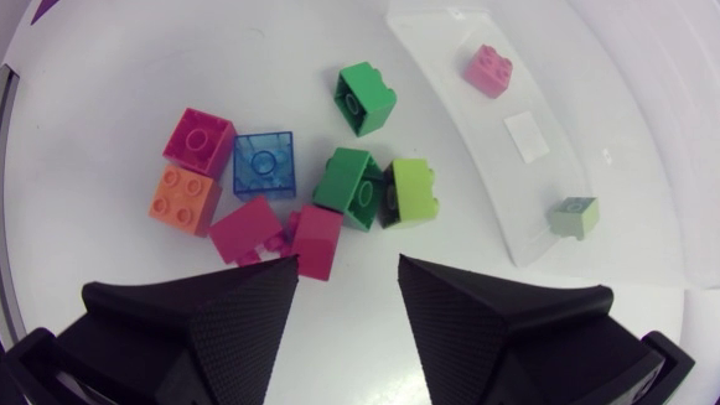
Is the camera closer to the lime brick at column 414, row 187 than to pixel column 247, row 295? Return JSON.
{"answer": false}
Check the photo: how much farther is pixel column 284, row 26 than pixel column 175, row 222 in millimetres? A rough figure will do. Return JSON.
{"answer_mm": 58}
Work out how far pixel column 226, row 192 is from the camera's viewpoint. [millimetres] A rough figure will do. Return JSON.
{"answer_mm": 149}
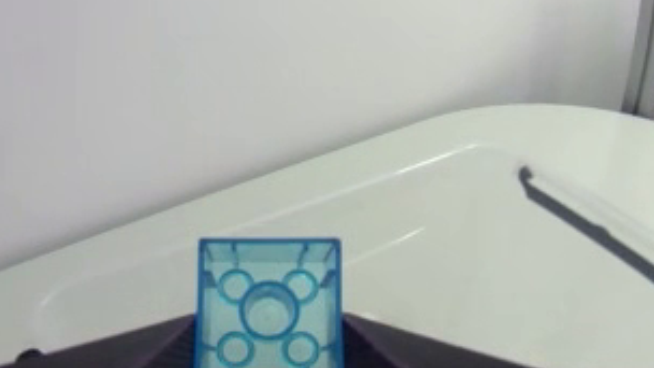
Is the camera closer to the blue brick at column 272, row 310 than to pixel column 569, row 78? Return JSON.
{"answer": true}
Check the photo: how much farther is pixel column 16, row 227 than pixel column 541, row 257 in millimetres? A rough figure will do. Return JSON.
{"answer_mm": 172}
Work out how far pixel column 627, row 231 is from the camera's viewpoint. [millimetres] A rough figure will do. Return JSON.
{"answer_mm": 230}
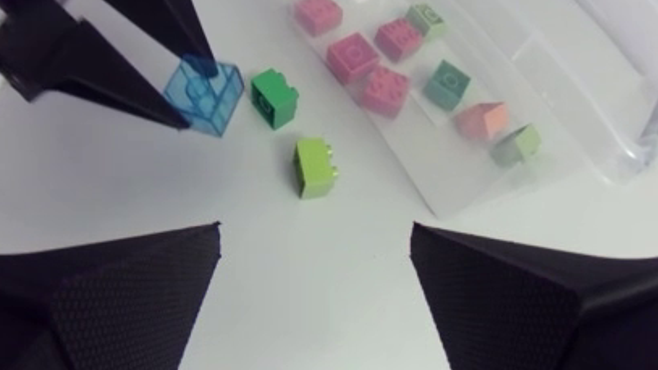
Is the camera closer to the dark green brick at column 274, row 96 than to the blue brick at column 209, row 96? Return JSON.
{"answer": false}
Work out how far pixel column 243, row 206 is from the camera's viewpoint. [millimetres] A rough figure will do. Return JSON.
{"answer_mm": 250}
